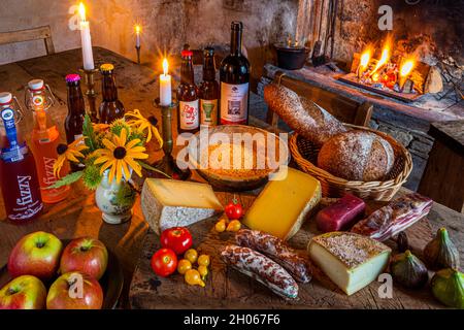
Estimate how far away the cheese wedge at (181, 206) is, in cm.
115.0
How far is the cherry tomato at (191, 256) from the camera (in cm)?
103.4
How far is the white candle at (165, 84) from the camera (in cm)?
125.4
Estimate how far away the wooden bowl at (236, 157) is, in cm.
141.4
